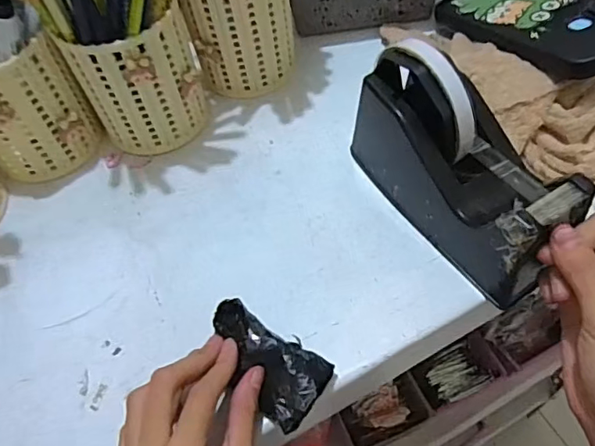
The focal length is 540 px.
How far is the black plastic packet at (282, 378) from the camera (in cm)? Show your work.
Edges: (212, 318), (321, 394)
Real span: about 7.3 cm
Span in pixels = sqrt((321 - 212)^2 + (394 - 318)^2) = 133 px
Distance = focal length * real span / span in pixels = 540 * 7.3 / 133 = 29.6 cm
